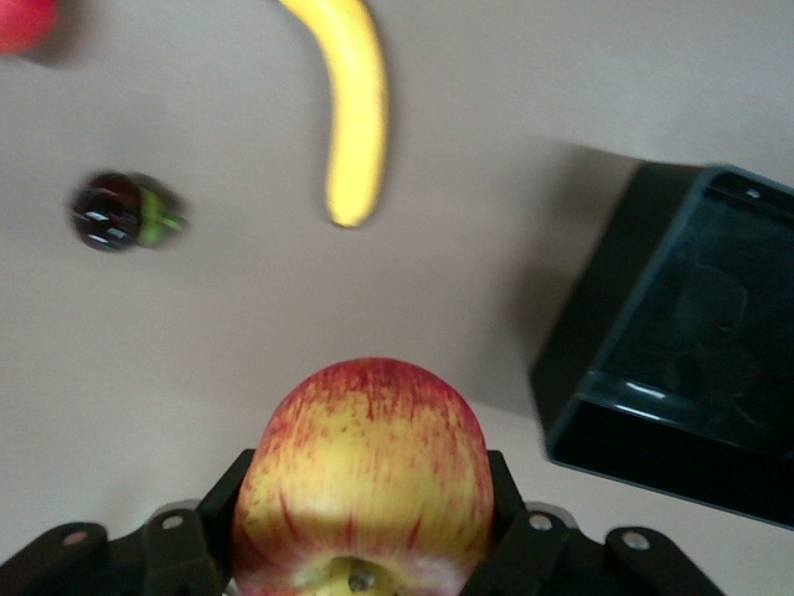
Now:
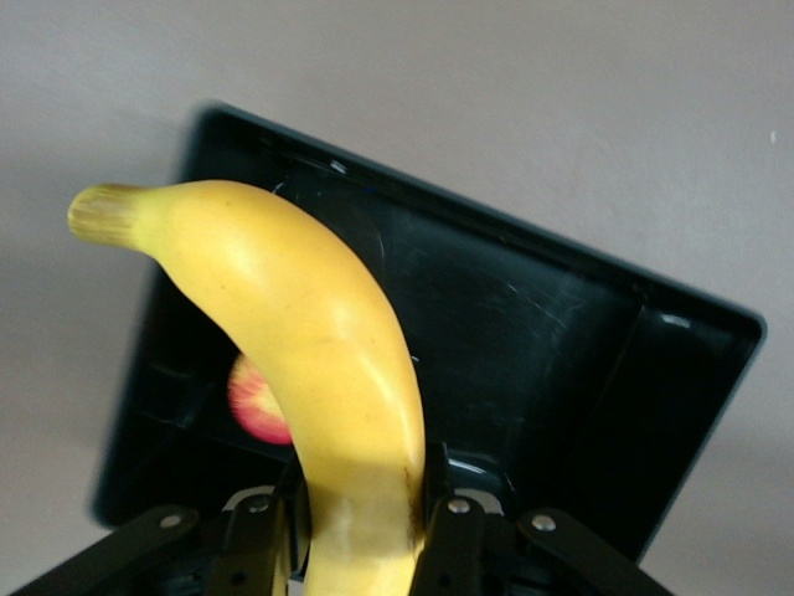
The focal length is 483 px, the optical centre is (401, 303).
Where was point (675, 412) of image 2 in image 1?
out of view
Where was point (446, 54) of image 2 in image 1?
out of view
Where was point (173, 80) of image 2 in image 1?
[572, 103]
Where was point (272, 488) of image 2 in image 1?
on the gripper
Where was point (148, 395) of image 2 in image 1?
[568, 366]
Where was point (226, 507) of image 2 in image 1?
on the gripper
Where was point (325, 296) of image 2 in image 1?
out of view
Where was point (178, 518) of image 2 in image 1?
on the gripper
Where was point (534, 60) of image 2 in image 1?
out of view
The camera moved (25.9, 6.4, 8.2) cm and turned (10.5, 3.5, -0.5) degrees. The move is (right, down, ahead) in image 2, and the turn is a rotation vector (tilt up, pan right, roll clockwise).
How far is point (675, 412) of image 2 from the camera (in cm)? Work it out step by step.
In image 1: out of view, so can't triangulate
Depth ≈ 31.0 cm
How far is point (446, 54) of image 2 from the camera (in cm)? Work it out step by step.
In image 1: out of view, so can't triangulate
Depth ≈ 31.7 cm
